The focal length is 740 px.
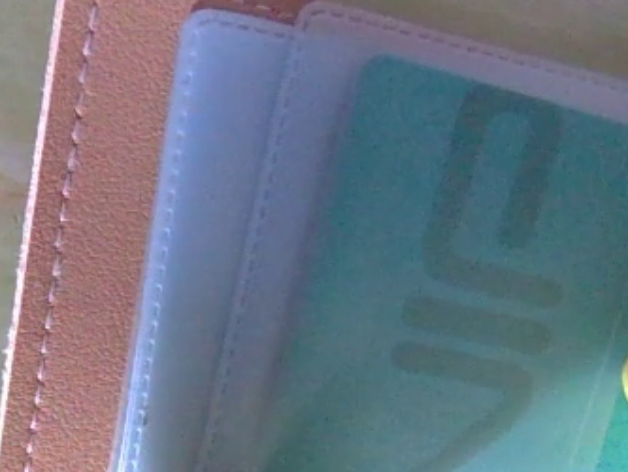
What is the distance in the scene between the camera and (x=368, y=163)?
83mm

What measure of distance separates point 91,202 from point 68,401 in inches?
0.92

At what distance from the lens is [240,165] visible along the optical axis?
0.080 metres

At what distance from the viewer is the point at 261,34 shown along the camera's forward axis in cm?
8.0

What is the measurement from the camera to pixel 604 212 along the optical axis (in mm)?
93

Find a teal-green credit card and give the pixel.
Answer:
(462, 337)

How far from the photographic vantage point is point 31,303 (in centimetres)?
8.2

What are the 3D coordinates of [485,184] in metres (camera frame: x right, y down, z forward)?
(0.019, -0.006, 0.087)

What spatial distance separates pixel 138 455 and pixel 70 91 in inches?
1.65

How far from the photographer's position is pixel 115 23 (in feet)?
0.263

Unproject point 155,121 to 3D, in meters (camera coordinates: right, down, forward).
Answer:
(-0.018, -0.013, 0.082)

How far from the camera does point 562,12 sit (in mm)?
113

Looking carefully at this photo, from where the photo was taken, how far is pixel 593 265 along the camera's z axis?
0.308 feet

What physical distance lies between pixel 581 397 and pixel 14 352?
0.232 ft

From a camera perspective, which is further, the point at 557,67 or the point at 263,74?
the point at 557,67

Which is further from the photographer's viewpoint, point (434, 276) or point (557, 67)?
point (557, 67)

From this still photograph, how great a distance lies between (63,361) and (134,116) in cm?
2.9
